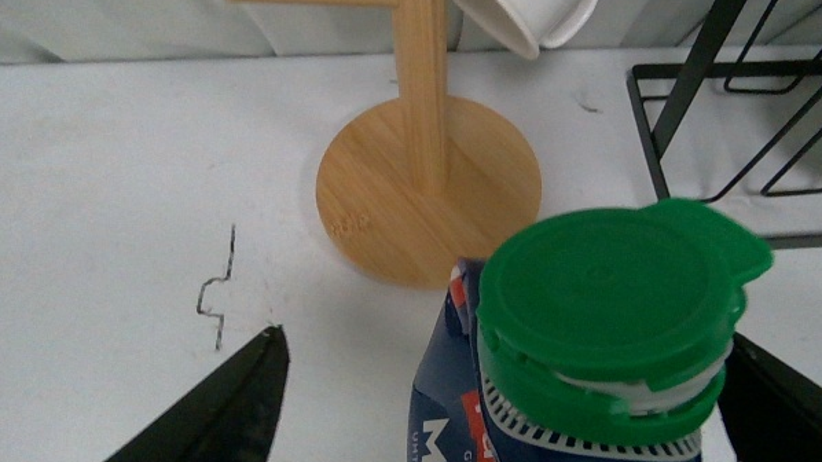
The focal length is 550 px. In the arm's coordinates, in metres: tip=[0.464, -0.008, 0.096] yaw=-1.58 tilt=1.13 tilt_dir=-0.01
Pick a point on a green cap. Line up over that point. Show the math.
Green cap: pixel (606, 303)
Spot straight below the gripper: (487, 331)
Error right in the picture: about 0.010 m
Error up in the picture: about -0.013 m, ignoring height (the point only appears above the landing spot because of the viewpoint)
Picture right, in the arm's axes = (cos(yaw), sin(yaw)) = (cos(-1.58), sin(-1.58)) = (-0.009, -1.000)
Picture up, in the arm's axes = (-sin(yaw), cos(yaw)) = (1.000, -0.009)
Move = error right * picture right + error up * picture up = 0.010 * (-0.009, -1.000) + (-0.013) * (1.000, -0.009) = (-0.013, -0.010) m
Target = tip + move = (0.464, -0.008) + (-0.013, -0.010) = (0.451, -0.018) m
Distance to move = sqrt((-0.013)^2 + (-0.010)^2) = 0.016 m
Lined up already (within 0.02 m)? 0.016 < 0.02, so yes
